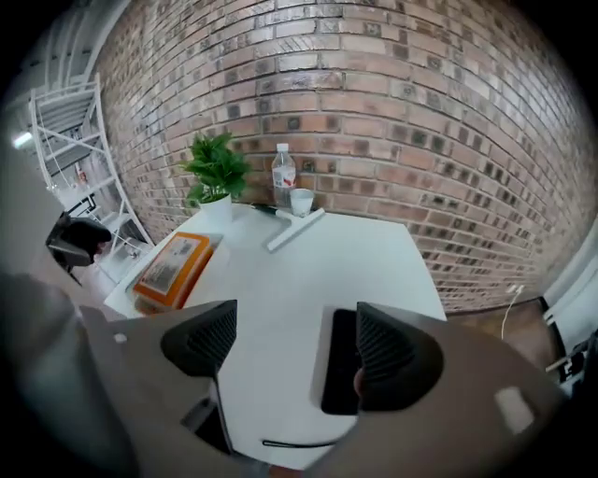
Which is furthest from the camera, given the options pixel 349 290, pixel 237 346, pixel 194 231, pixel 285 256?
pixel 194 231

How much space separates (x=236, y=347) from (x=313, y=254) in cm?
23.2

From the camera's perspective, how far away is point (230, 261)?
301mm

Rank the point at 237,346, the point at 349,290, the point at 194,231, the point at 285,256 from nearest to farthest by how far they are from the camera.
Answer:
the point at 237,346 → the point at 349,290 → the point at 285,256 → the point at 194,231

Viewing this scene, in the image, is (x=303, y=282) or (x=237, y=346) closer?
(x=237, y=346)

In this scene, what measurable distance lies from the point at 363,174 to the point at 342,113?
0.191 m

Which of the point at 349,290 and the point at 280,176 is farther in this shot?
the point at 280,176

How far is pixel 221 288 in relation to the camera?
25.1 cm

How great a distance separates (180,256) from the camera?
10.87 inches

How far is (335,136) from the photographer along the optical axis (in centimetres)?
35.4

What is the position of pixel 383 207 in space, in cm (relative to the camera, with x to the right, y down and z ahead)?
(29.1, -10.3, 44.2)

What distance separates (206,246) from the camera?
30.4 centimetres

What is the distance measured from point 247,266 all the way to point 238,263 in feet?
0.077

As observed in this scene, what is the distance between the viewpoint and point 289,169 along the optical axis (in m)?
0.400

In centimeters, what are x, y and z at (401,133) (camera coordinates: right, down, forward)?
(28.6, -29.1, 29.2)

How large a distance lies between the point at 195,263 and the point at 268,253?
0.166m

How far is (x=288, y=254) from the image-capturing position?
1.042ft

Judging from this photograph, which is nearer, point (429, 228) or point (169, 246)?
point (169, 246)

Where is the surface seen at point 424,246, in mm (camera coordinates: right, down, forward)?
(518, 40, 472)

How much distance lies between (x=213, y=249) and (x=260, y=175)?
0.312 m

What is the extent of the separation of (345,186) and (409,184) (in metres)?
0.214

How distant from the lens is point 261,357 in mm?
165

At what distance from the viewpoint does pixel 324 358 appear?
0.164 meters
